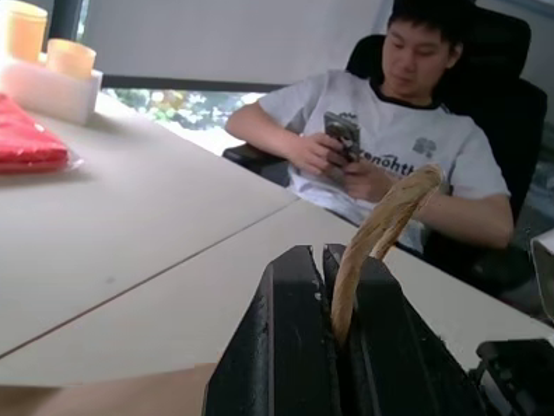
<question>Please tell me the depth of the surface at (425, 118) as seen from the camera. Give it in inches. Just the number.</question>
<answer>43.8</answer>
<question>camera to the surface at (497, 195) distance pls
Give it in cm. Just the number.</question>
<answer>105.5</answer>
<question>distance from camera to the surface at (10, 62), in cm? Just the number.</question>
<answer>69.1</answer>
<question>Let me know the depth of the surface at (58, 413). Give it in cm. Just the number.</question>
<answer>28.4</answer>
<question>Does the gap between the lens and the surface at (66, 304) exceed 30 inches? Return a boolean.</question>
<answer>false</answer>
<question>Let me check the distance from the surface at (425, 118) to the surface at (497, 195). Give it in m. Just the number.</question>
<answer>0.204</answer>
